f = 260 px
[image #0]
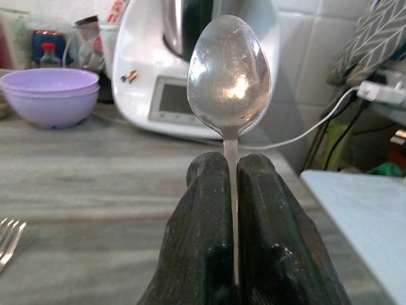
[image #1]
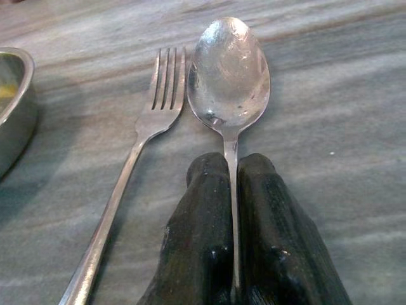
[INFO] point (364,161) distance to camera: 0.092 m
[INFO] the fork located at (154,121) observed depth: 0.125 m
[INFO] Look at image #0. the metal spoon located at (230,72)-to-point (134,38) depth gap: 0.345 m
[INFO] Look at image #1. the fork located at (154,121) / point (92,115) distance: 0.042 m
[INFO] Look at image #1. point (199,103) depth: 0.126 m
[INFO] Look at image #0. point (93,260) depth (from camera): 0.200 m
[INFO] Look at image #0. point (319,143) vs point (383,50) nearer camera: point (383,50)
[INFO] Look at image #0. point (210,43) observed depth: 0.126 m
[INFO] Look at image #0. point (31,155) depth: 0.337 m
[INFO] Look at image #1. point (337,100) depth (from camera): 0.111 m
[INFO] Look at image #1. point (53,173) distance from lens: 0.120 m
